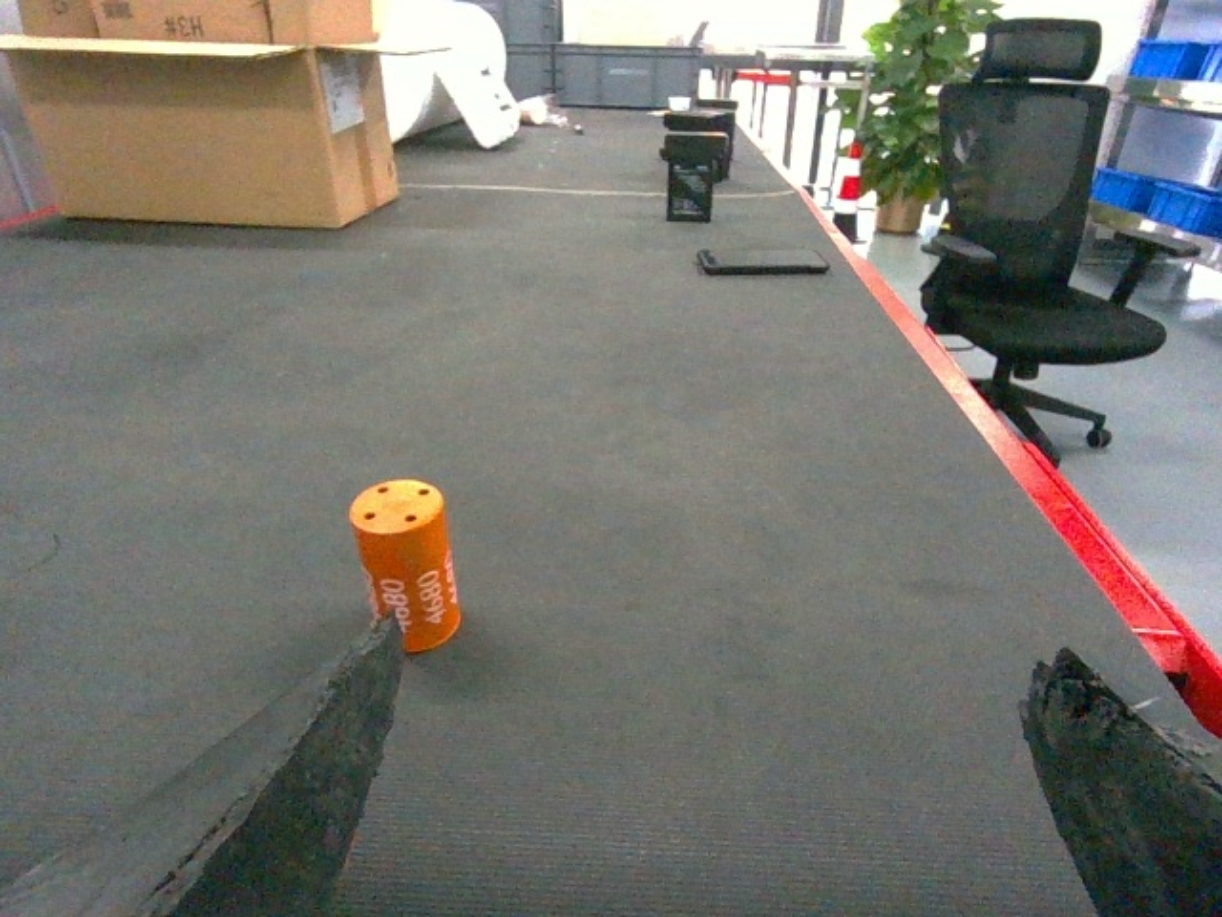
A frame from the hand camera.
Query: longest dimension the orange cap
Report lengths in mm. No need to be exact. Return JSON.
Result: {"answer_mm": 91}
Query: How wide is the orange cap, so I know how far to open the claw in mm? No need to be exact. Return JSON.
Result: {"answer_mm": 40}
